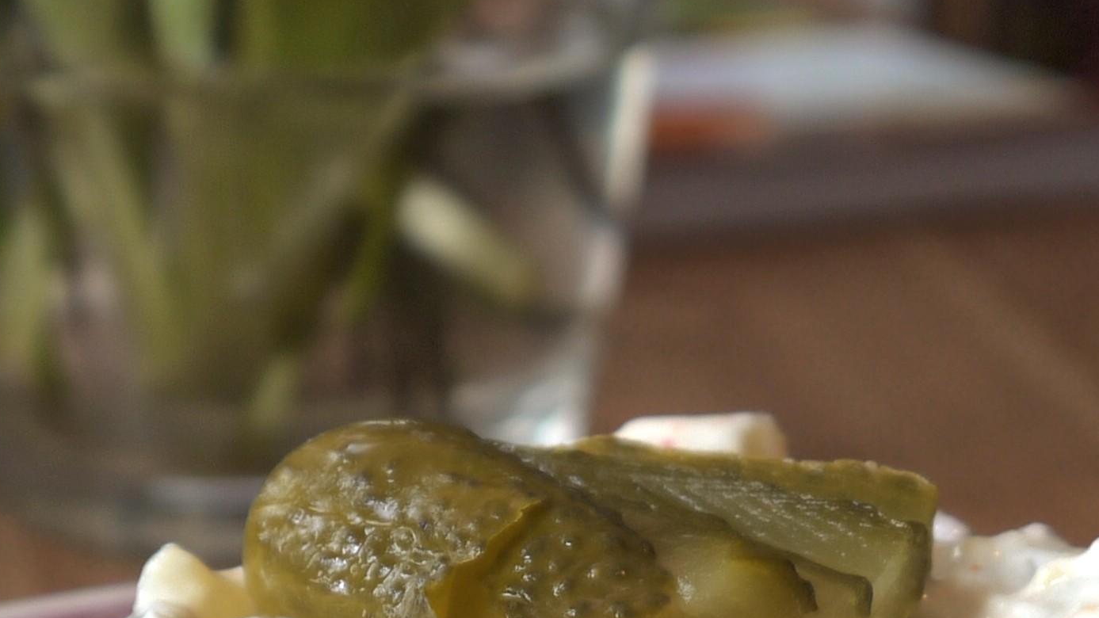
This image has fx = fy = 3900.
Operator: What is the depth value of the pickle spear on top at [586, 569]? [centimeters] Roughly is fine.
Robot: 27 centimeters.
